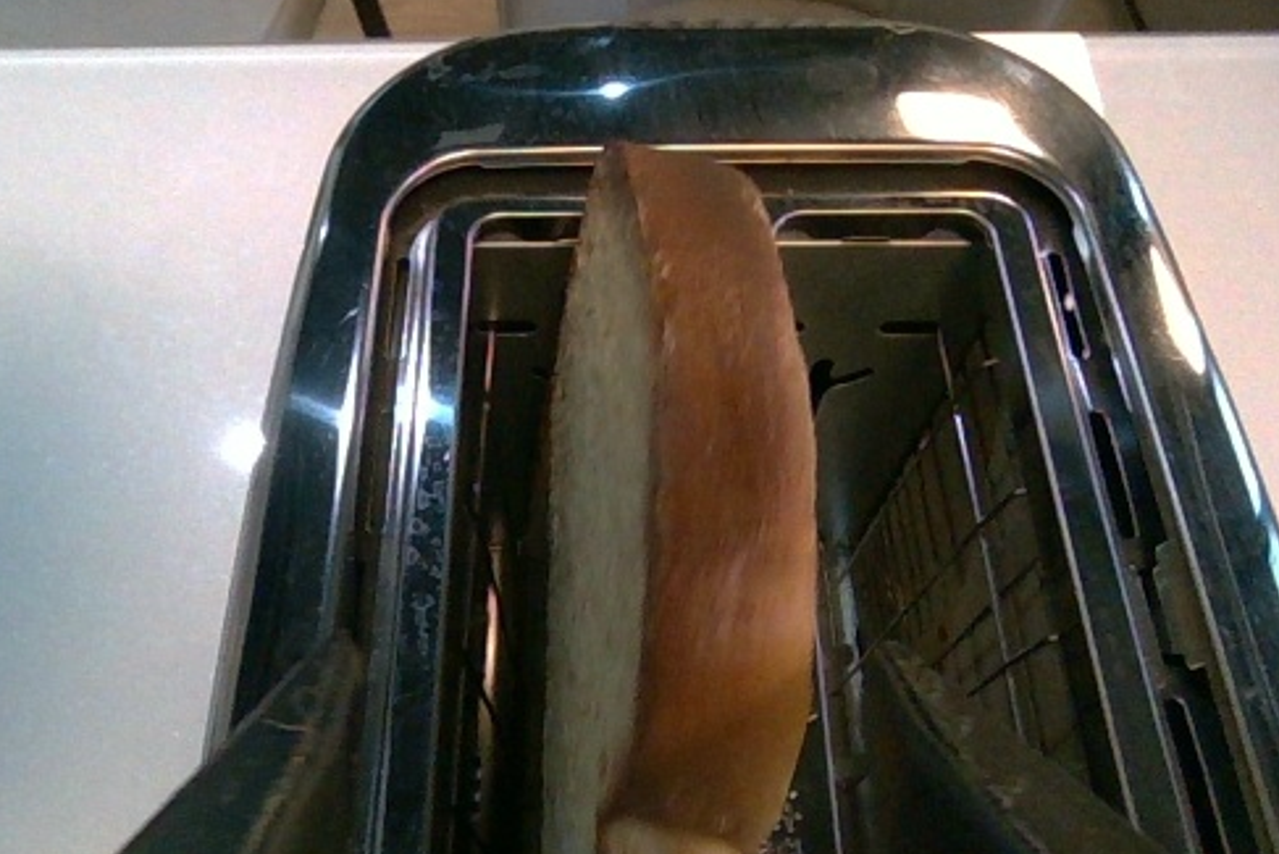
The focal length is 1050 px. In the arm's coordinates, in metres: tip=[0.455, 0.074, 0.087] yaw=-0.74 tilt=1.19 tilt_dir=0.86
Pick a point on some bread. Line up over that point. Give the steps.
Bread: pixel (681, 534)
Where the gripper would land: (604, 682)
Offset right in the picture: about 0.008 m
Offset up in the picture: about 0.012 m
Picture right, in the arm's axes = (cos(yaw), sin(yaw)) = (cos(-0.74), sin(-0.74)) = (0.738, -0.674)
Picture up, in the arm's axes = (-sin(yaw), cos(yaw)) = (0.674, 0.738)
Move = offset right * picture right + offset up * picture up = 0.008 * (0.738, -0.674) + 0.012 * (0.674, 0.738) = (0.014, 0.003) m
New position = tip + move = (0.455, 0.074) + (0.014, 0.003) = (0.469, 0.077) m
Distance to move = sqrt(0.014^2 + 0.003^2) = 0.014 m
Lined up before moving (within 0.02 m)? 0.014 < 0.02, so yes
